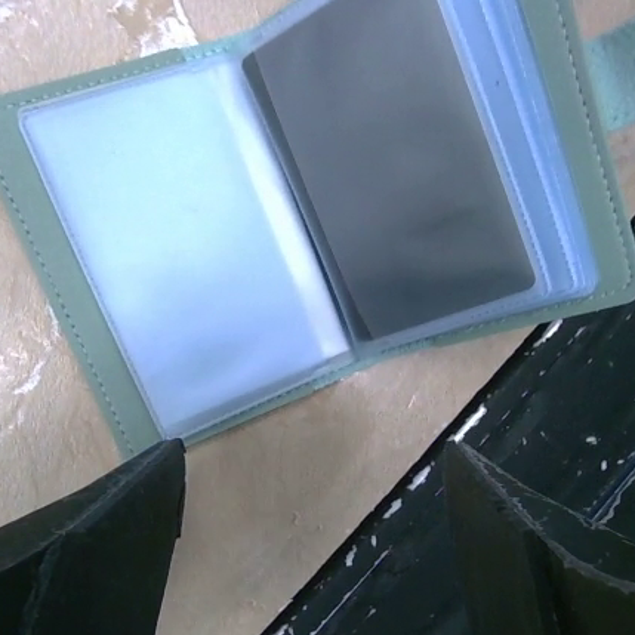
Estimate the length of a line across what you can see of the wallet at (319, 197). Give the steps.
Real size ~ 14.7 cm
Endpoints: (43, 285), (596, 110)
Size in pixels = sqrt((596 - 43)**2 + (285 - 110)**2) = 580 px
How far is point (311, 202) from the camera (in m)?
0.16
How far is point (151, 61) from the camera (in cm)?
15.8
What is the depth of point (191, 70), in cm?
16.0
